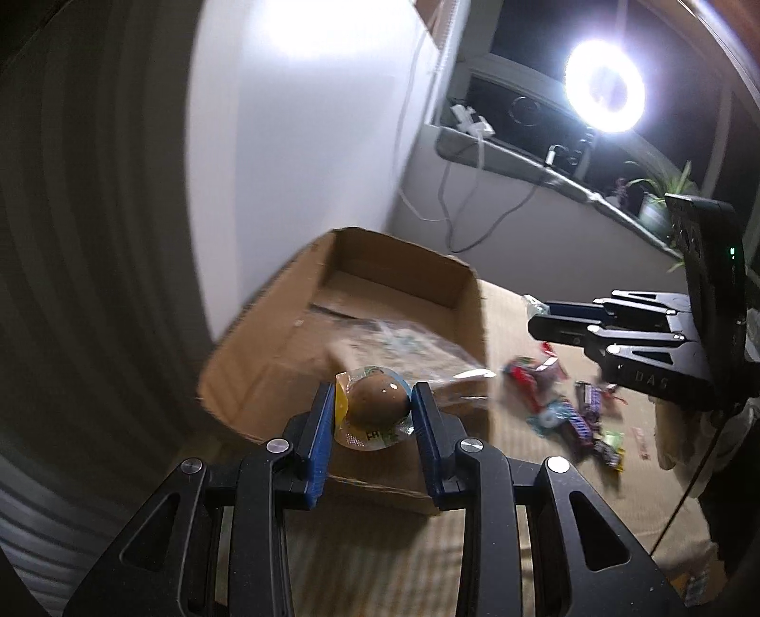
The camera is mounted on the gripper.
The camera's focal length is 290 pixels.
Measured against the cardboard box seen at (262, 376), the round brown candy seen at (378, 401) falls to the right in the image.
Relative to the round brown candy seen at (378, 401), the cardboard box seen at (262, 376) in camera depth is farther.
